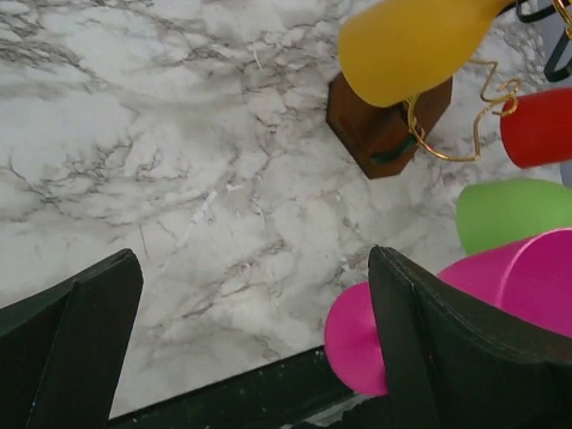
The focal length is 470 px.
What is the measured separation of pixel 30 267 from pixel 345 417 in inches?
13.74

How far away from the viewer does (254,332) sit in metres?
0.457

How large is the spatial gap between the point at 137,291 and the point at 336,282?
1.274 ft

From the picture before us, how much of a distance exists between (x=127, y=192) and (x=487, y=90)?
0.543 meters

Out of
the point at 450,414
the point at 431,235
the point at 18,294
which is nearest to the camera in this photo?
the point at 450,414

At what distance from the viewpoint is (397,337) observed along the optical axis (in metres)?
0.118

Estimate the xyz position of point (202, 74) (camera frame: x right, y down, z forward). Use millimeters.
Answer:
(-79, -131, 436)

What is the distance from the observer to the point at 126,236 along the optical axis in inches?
15.45

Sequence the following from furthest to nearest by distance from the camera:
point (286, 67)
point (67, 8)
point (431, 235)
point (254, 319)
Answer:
1. point (431, 235)
2. point (286, 67)
3. point (254, 319)
4. point (67, 8)

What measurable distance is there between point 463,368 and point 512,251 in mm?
109

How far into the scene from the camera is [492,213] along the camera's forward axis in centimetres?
43.4

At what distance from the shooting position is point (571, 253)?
190mm

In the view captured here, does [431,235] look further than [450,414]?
Yes

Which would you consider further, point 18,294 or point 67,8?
point 67,8

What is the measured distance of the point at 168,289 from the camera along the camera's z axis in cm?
41.1

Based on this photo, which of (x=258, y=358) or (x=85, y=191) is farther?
(x=258, y=358)

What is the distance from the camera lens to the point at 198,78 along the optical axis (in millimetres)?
434

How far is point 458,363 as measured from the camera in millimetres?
81

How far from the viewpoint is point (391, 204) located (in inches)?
22.24

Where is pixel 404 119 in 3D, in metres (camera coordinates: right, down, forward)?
(0.127, -0.102, 0.503)

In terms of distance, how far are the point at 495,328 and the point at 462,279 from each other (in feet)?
0.368

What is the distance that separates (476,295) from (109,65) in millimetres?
345

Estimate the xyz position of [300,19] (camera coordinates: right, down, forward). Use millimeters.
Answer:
(16, -212, 503)
